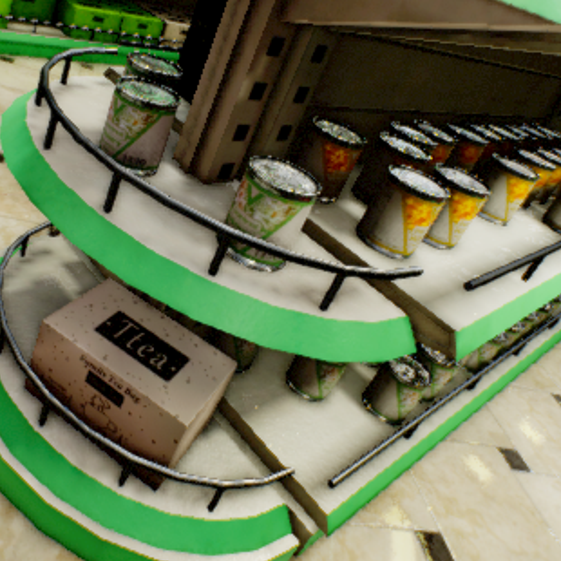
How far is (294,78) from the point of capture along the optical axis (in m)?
1.27

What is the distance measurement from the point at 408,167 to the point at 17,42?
3155 mm

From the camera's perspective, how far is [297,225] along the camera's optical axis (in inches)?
41.5

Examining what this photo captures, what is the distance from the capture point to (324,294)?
3.65 ft

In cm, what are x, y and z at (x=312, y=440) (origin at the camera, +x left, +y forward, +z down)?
(-7, 167, 42)

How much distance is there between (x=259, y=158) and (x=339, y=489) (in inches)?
36.1

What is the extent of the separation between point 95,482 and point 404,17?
1.12m

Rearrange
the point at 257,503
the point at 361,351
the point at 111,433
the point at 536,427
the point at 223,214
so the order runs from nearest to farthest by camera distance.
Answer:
1. the point at 361,351
2. the point at 223,214
3. the point at 111,433
4. the point at 257,503
5. the point at 536,427

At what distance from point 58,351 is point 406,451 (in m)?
1.05

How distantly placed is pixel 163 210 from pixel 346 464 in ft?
2.99

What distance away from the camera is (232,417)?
5.39 feet

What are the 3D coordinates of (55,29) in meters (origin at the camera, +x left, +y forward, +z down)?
(1.62, 3.80, -1.81)

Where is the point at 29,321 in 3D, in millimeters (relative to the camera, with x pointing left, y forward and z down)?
(698, 1541, 112)

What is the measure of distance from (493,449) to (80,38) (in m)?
3.53

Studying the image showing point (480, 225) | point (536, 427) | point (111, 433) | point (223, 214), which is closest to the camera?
point (223, 214)

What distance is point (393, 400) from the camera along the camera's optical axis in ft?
5.99

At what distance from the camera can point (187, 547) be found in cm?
131

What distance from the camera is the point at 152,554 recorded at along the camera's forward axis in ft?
4.16

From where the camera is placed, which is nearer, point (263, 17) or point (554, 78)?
point (263, 17)

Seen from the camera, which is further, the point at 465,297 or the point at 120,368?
the point at 465,297

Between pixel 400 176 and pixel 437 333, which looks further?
pixel 400 176

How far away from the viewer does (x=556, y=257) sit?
1813 mm

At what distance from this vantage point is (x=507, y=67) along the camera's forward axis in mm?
2197
